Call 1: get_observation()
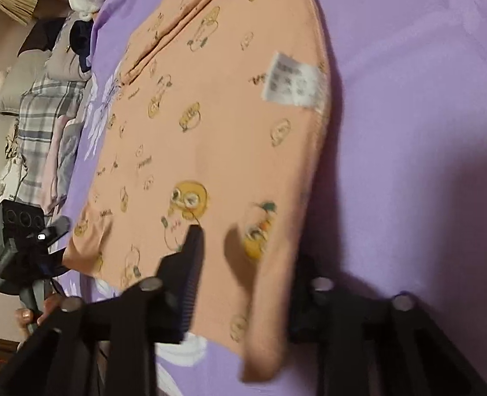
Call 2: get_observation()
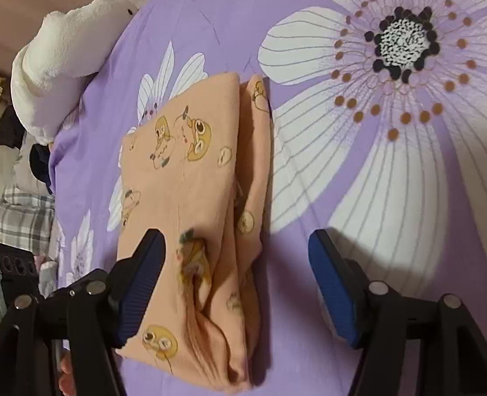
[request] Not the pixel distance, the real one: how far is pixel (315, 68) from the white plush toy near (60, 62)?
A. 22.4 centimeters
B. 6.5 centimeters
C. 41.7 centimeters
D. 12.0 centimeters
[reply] C
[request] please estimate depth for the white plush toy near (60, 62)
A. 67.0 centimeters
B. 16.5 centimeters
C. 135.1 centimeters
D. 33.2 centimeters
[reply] D
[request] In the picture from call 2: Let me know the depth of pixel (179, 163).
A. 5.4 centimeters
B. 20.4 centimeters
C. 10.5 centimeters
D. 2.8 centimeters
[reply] B
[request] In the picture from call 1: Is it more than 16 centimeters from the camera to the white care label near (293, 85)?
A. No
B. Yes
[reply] A
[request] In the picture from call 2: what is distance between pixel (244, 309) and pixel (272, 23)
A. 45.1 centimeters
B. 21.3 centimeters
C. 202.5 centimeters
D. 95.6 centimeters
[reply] B
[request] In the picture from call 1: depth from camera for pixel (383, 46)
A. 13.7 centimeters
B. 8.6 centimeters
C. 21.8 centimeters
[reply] B
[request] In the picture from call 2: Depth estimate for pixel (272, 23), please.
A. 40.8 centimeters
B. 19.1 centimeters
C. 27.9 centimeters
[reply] B
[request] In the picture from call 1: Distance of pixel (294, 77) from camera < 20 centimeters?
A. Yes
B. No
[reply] A
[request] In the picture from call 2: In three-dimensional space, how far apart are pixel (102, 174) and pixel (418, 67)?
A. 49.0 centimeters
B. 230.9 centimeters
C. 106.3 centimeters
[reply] A
